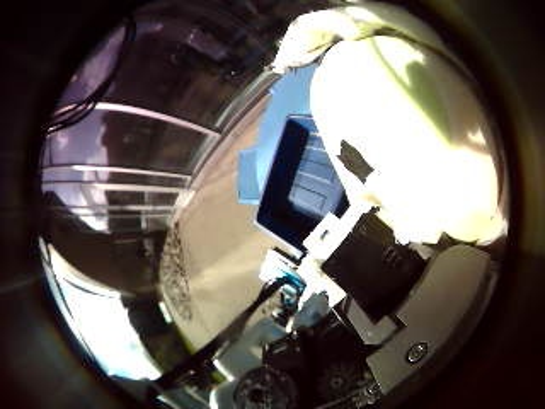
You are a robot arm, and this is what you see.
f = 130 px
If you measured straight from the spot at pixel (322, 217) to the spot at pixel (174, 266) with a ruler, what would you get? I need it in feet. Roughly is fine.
19
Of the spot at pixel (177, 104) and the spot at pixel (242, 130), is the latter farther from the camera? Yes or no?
Yes
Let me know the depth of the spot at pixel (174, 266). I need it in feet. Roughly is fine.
13
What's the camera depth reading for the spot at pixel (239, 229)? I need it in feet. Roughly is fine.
6
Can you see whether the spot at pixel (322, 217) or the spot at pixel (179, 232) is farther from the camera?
spot at pixel (179, 232)
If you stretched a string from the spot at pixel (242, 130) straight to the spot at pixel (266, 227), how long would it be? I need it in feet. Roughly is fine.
6
